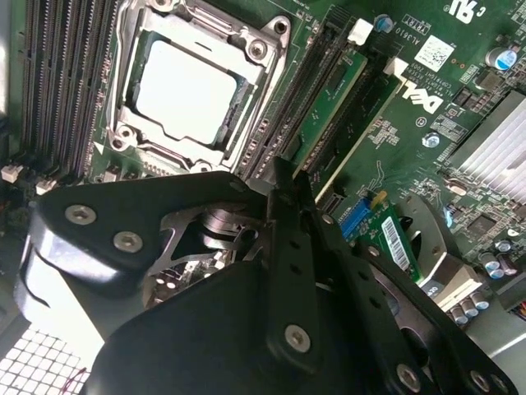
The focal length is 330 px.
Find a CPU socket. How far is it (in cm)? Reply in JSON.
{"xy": [201, 74], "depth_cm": 15.4}
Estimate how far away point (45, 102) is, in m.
0.175
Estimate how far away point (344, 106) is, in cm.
16.0
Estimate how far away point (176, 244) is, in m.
0.101
